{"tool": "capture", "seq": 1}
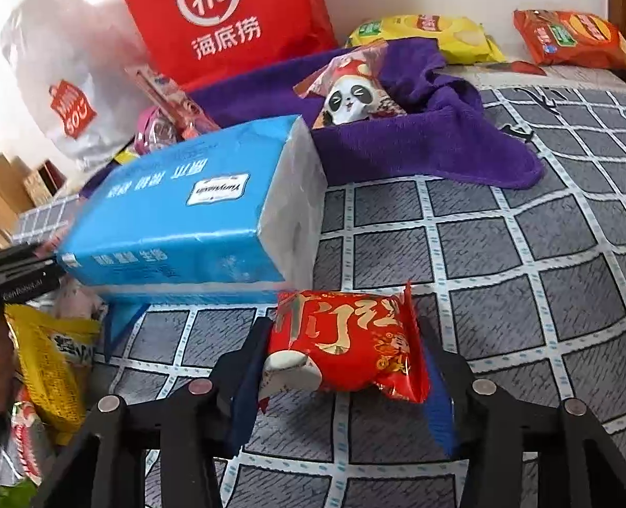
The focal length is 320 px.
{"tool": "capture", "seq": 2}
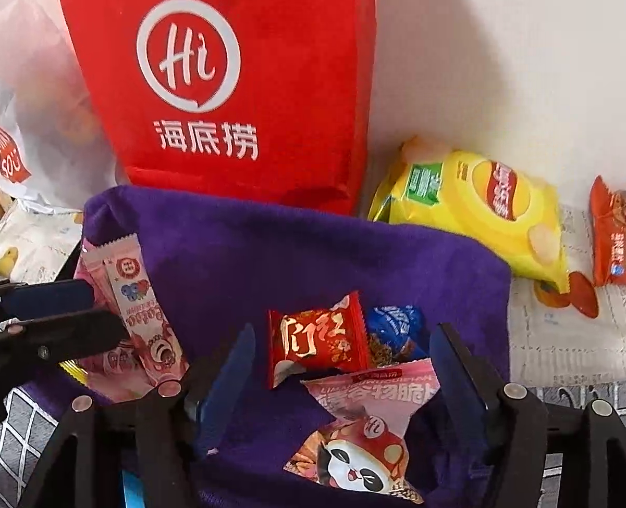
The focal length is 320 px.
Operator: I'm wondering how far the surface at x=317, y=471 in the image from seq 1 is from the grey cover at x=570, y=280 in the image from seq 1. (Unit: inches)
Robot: My estimate is 5.1 in.
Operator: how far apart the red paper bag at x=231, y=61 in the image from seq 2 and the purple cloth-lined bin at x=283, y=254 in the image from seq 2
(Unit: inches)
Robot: The distance is about 5.8 in.
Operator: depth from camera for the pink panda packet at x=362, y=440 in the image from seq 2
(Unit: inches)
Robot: 5.0 in from the camera.
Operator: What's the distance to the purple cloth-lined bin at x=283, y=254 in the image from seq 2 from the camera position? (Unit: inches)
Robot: Approximately 9.8 in.
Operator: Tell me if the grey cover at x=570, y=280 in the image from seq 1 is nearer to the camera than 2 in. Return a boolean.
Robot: false
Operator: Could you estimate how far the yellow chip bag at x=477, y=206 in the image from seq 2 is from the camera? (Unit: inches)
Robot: 9.2 in from the camera.
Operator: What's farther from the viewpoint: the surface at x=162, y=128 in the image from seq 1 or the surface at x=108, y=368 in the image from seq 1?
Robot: The surface at x=162, y=128 in the image from seq 1, it's more distant.
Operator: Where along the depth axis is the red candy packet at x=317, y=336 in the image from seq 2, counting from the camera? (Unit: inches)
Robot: Close to 7.4 in.
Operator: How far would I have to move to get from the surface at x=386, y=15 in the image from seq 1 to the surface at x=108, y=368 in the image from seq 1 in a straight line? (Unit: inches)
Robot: They're about 19.5 in apart.
